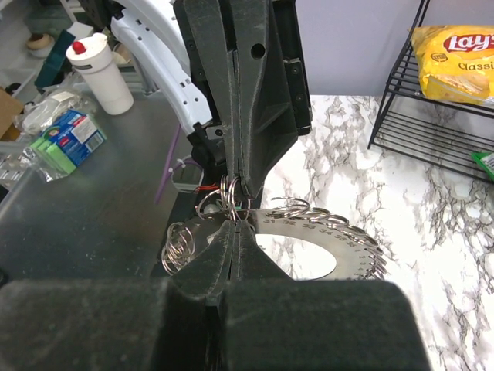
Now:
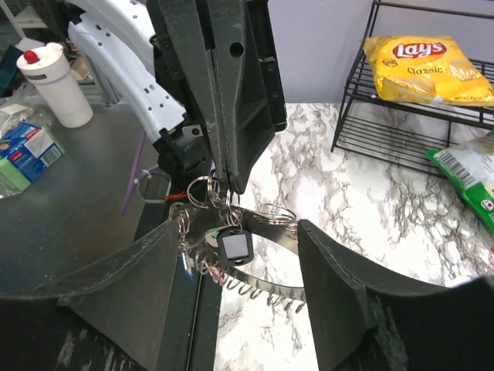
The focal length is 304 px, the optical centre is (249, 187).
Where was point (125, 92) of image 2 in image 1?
[162, 86]
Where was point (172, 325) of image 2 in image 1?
hidden
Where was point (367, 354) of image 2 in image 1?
on the gripper
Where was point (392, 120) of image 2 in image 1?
[438, 116]
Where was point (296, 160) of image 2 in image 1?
[330, 156]
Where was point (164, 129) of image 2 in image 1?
[197, 123]
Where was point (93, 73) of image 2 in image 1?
[134, 62]
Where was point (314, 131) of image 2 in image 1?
[351, 125]
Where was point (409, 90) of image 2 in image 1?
[458, 89]
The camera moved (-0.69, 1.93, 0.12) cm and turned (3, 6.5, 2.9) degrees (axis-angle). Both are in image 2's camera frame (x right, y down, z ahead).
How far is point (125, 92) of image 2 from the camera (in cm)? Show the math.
Same point in image 1: (162, 86)
Lens distortion: small
Corrected for the turn = (162, 86) rotated by (-3, -6.5, -2.9) degrees = (120, 105)
Disparity in y = 105 - 92 = 13 px
Pixels from centre = 105 - 187 = -82 px
Depth = (focal length * move down - pixels from centre * move ahead) / disparity = (304 * 1.93 - (-82) * 0.12) / 13 = (586.72 - (-9.84)) / 13 = 596.56 / 13 = 45.9 cm
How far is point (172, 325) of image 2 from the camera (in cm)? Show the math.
Same point in image 1: hidden, so can't triangulate
Depth ≈ 43.8 cm
